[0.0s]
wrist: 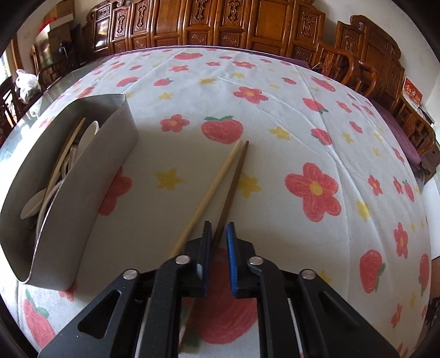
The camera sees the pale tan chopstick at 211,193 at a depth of 145 millimetres.
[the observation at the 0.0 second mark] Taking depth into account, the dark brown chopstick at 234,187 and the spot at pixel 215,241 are 51 millimetres apart.
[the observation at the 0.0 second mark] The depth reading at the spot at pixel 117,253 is 113 millimetres.
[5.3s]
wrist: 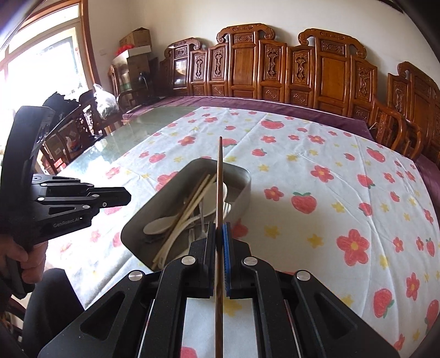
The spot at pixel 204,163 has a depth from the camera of 318 millimetres.
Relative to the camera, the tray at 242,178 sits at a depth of 290 millimetres.
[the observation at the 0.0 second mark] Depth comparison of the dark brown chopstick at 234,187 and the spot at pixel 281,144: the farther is the spot at pixel 281,144.
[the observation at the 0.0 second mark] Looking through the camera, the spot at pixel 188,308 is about 97 millimetres away.
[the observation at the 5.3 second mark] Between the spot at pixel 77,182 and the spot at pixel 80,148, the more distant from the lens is the spot at pixel 80,148.
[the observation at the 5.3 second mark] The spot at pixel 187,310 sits 172 millimetres from the camera.
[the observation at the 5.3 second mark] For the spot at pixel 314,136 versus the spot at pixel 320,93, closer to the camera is the spot at pixel 314,136.
